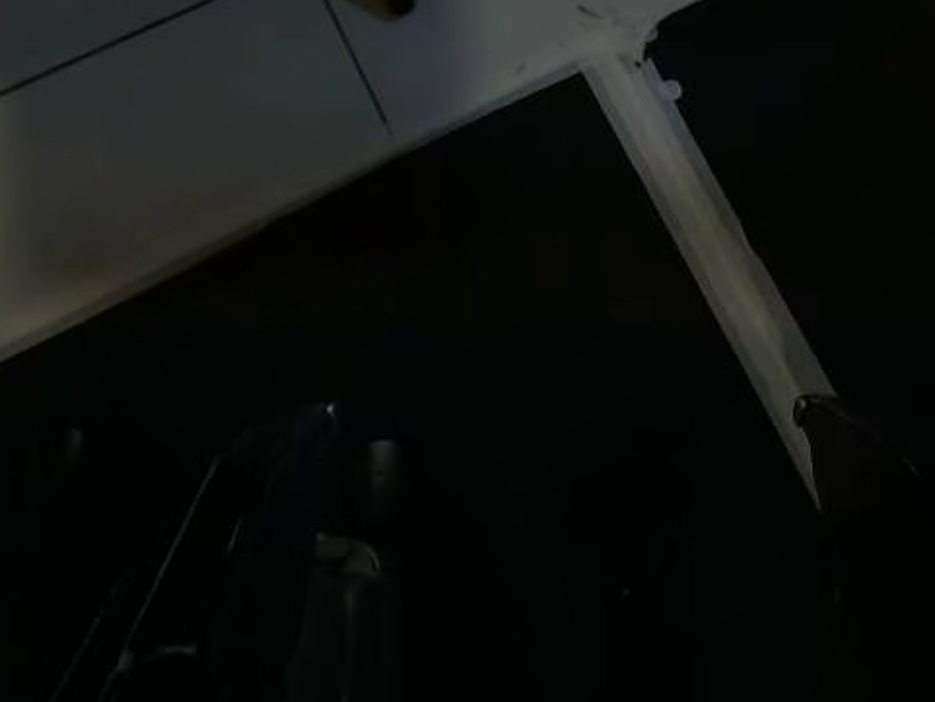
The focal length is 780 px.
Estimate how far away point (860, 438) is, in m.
0.09
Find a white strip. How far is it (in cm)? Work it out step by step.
Location: (747, 304)
Endpoints: (698, 282), (753, 253)
Apparent size = √((753 − 698)² + (282 − 253)²) = 62 px
Real size ≈ 5.7 cm
Distance = focal length × real size / apparent size = 780 × 5.7 / 62 = 71.7 cm
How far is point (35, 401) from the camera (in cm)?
66.9
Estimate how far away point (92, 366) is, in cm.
67.2
